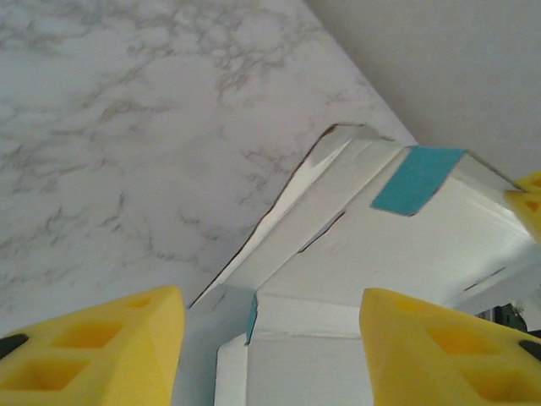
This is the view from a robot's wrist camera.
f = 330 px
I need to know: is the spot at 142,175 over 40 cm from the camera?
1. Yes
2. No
2. No
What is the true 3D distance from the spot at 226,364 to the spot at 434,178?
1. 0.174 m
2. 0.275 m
1. 0.174 m
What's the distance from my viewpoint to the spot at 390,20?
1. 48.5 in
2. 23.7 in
2. 23.7 in
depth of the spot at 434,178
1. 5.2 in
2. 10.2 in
1. 5.2 in
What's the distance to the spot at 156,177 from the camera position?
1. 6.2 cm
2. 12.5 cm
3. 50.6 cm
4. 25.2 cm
4. 25.2 cm
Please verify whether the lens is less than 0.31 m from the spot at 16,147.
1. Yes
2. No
1. Yes
